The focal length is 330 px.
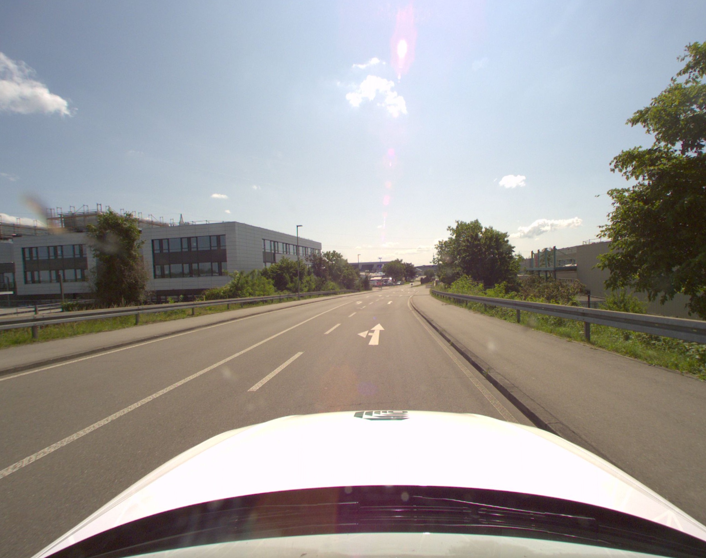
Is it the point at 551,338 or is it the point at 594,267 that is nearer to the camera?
the point at 551,338

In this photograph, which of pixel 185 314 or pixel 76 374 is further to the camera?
pixel 185 314

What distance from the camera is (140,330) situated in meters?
12.2

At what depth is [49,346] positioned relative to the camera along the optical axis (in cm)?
908

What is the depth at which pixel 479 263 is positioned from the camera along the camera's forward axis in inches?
1208

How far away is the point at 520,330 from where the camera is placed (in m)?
8.76

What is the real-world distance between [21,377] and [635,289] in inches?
525

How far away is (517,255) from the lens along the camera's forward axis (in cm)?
3633

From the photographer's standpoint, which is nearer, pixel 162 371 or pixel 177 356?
pixel 162 371

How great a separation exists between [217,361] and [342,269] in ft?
187

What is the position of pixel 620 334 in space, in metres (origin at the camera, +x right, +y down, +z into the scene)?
(6.13, 1.26, 7.06)

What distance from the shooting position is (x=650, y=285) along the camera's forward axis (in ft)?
25.3

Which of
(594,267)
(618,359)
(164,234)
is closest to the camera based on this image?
(618,359)

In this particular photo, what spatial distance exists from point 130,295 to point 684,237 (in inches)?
846

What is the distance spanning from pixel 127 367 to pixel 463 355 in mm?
6709

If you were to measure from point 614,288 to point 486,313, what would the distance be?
5239mm

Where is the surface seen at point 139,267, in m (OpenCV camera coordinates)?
(-10.65, -0.56, 17.37)

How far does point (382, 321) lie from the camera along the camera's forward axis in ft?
45.8

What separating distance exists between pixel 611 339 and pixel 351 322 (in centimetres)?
896

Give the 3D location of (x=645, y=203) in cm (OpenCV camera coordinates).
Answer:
(734, -186, 777)

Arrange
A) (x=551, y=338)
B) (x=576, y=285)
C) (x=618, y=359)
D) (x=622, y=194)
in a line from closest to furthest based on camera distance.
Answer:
1. (x=618, y=359)
2. (x=551, y=338)
3. (x=622, y=194)
4. (x=576, y=285)

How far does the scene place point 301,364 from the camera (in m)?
6.43

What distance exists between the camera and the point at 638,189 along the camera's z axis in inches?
325
